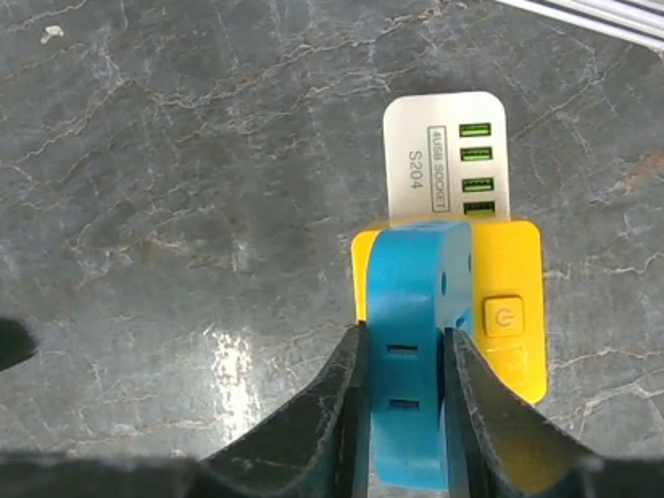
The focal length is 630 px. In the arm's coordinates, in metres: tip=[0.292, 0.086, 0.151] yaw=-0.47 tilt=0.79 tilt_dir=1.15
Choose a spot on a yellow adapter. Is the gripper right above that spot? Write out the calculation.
Yellow adapter: pixel (505, 326)
Where the gripper would land: (409, 342)
Error right in the picture ≈ 0.028 m
Error up in the picture ≈ -0.007 m (measured parallel to the ground, though from here the point appears above the landing spot)
Picture right, in the arm's axes = (cos(yaw), sin(yaw)) = (cos(-0.47), sin(-0.47)) = (0.892, -0.453)
Picture up, in the arm's axes = (-sin(yaw), cos(yaw)) = (0.453, 0.892)
Move = error right × picture right + error up × picture up = 0.028 × (0.892, -0.453) + (-0.007) × (0.453, 0.892) = (0.022, -0.019) m
Goal = tip + move = (0.292, 0.086) + (0.022, -0.019) = (0.314, 0.067) m
Distance to move = √(0.022² + (-0.019)²) = 0.029 m
Lined up (within 0.02 m)? 0.029 ≥ 0.02, so no
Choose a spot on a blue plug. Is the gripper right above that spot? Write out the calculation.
Blue plug: pixel (415, 268)
Where the gripper would land: (409, 342)
Error right in the picture ≈ 0.001 m
Error up in the picture ≈ 0.017 m
Picture right, in the arm's axes = (cos(yaw), sin(yaw)) = (cos(-0.47), sin(-0.47)) = (0.892, -0.453)
Picture up, in the arm's axes = (-sin(yaw), cos(yaw)) = (0.453, 0.892)
Move = error right × picture right + error up × picture up = 0.001 × (0.892, -0.453) + 0.017 × (0.453, 0.892) = (0.009, 0.015) m
Goal = tip + move = (0.292, 0.086) + (0.009, 0.015) = (0.301, 0.101) m
Distance to move = √(0.009² + 0.015²) = 0.017 m
Lined up (within 0.02 m)? 0.017 < 0.02, so yes
